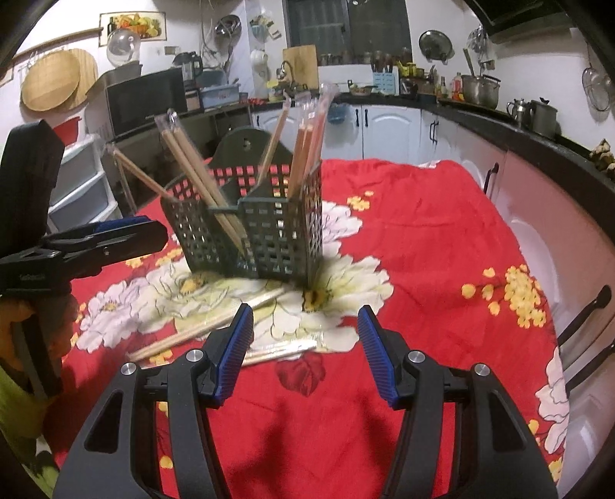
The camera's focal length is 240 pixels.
What's the additional depth of pixel [359, 56] compared with pixel [270, 451]?
A. 1994 mm B. 1416 mm
B
Measure how far pixel [217, 230] and pixel [386, 346] are from each other.
A. 213 mm B. 336 mm C. 134 mm
A
Depth estimate for pixel [217, 230], please.
A. 130 mm B. 70 mm C. 243 mm
C
